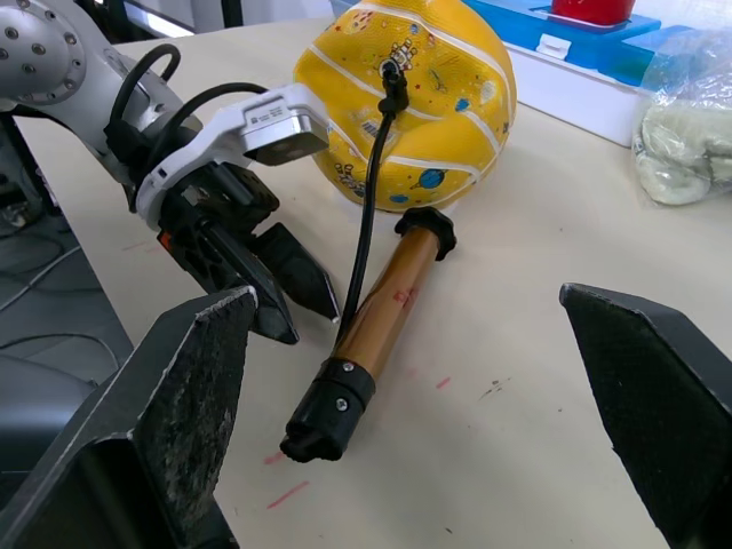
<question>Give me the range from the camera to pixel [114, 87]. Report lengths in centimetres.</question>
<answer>Pixel [114, 87] sits about 24.6 cm away.</answer>
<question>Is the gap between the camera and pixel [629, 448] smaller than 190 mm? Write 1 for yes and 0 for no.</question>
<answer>1</answer>
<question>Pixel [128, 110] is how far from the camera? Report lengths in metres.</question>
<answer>Approximately 0.244 m.</answer>
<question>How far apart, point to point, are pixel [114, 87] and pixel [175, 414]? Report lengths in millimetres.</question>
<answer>I'd say 245 mm.</answer>
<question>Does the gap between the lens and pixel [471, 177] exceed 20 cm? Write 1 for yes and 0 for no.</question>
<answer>1</answer>
